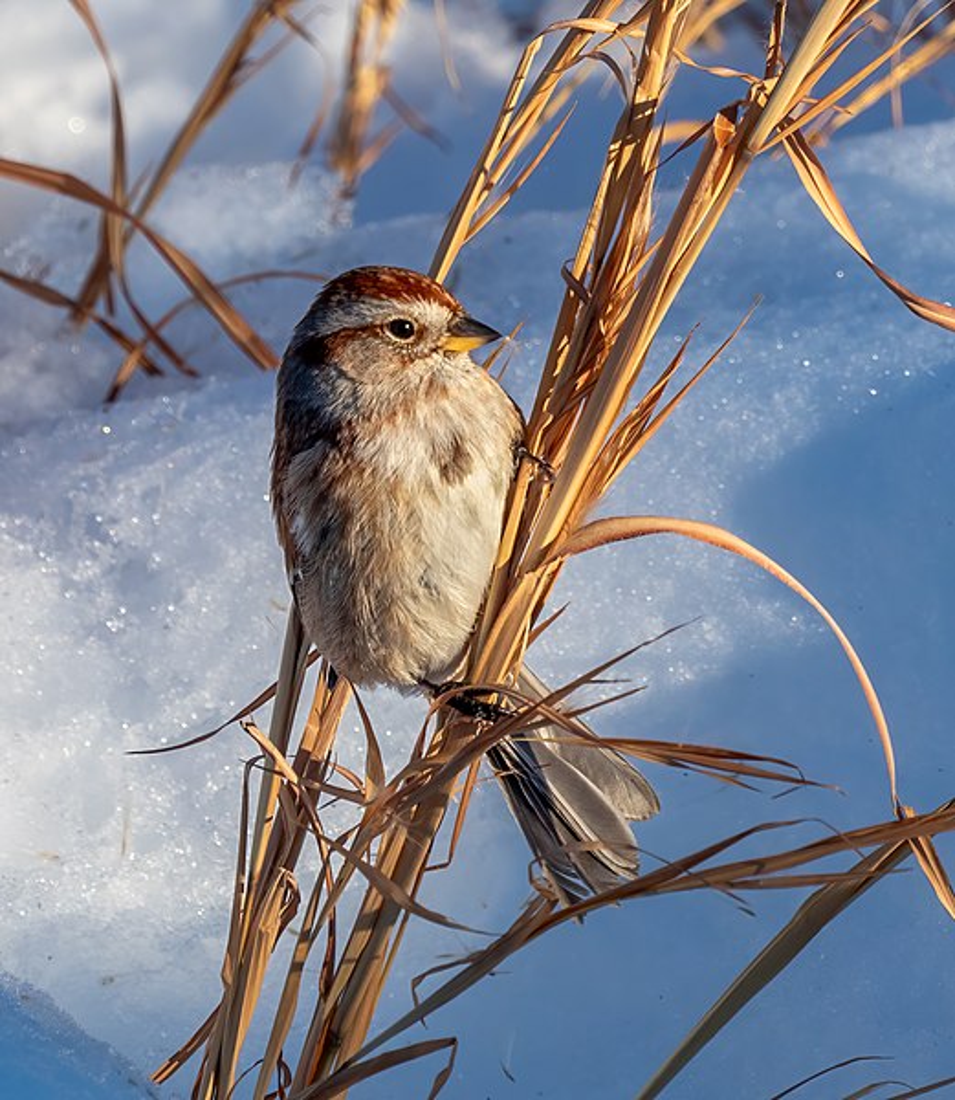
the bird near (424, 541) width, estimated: 4.8 cm
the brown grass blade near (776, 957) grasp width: 0.5 cm
